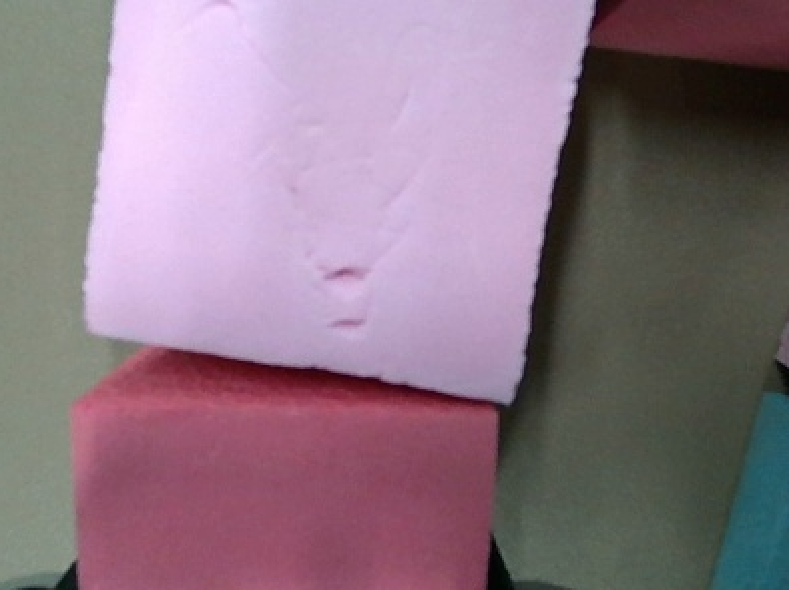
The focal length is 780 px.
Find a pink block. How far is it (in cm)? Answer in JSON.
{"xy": [342, 167], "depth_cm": 10.5}
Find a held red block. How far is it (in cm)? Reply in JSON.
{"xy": [284, 536], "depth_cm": 10.8}
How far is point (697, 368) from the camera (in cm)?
16.1
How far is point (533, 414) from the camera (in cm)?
16.5
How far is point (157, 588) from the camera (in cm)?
10.9
